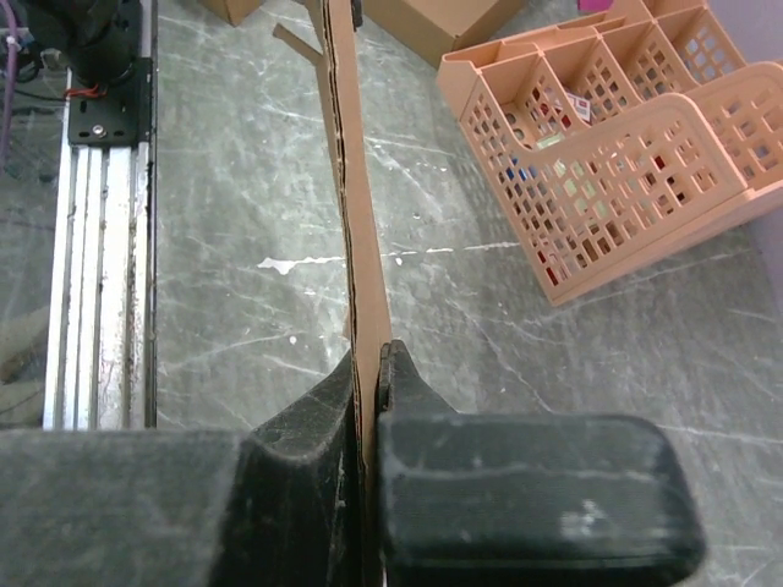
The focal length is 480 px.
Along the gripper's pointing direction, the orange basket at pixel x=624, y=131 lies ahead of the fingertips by 234 mm.
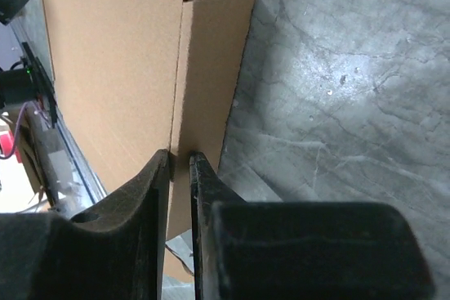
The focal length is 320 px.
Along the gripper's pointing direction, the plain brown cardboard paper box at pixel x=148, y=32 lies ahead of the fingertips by 27 mm.
